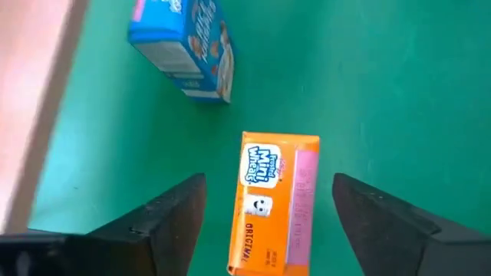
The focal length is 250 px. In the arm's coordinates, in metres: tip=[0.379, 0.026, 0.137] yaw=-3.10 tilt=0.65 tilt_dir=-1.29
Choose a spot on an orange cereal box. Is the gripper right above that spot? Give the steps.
Orange cereal box: at (274, 203)
Going straight down, the gripper lands at: (273, 186)
Error right in the image ≈ 0.001 m
Error up in the image ≈ -0.008 m
Image right, in the arm's axes = (cos(yaw), sin(yaw)) = (cos(-3.10), sin(-3.10)) = (-0.999, -0.042)
Image up, in the arm's axes = (-sin(yaw), cos(yaw)) = (0.042, -0.999)
Move = error right × image right + error up × image up = 0.001 × (-0.999, -0.042) + (-0.008) × (0.042, -0.999) = (-0.001, 0.008) m
Goal = tip + move = (0.379, 0.026) + (-0.001, 0.008) = (0.378, 0.034) m
Length of the move = √((-0.001)² + 0.008²) = 0.008 m
Lined up (within 0.02 m)? 0.008 < 0.02, so yes
